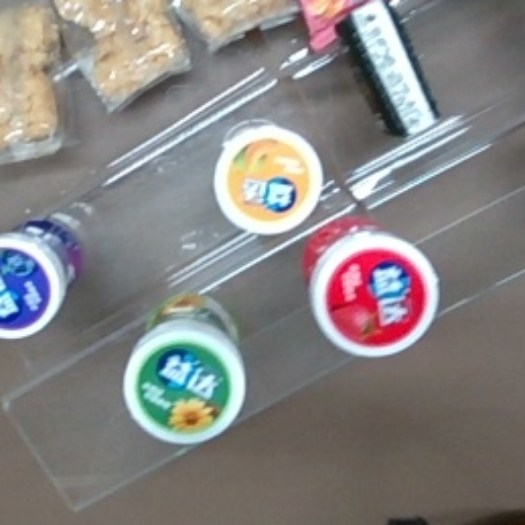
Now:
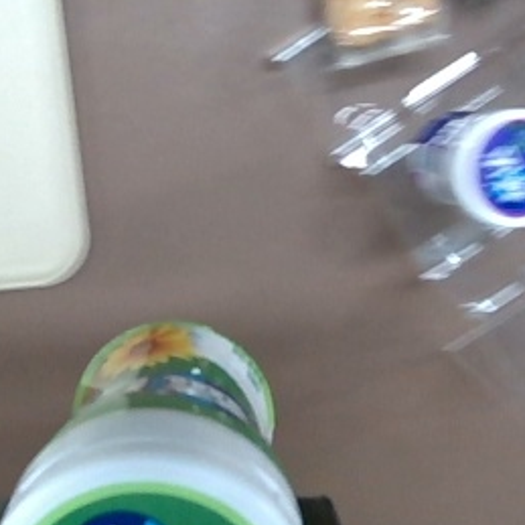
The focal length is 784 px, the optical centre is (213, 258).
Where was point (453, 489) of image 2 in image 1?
out of view
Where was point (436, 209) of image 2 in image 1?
[95, 291]
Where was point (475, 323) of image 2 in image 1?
hidden
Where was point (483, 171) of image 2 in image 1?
out of view
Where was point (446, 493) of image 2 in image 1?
out of view
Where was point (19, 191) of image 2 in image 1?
out of view
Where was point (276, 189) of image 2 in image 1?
out of view
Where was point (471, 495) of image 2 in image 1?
out of view
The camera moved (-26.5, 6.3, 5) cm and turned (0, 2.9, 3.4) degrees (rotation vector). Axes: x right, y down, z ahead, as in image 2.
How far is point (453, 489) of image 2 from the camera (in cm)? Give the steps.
Match in image 1: out of view, so can't triangulate
Estimated depth ~ 56.0 cm
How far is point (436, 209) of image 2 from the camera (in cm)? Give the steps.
Match in image 1: (95, 291)
Lens distortion: small
Without the rotation = (95, 291) rotated by (0, -2.9, -3.4) degrees = (56, 299)
Disparity in x = 56 - 436 = -380 px
Pixels from centre = 56 - 213 = -157 px
Depth = (focal length * move right - pixels from centre * move ahead) / disparity = (784 * (-26.5) - (-157) * 5) / (-380) = (-20776 - (-785)) / (-380) = -19991 / (-380) = 52.6 cm
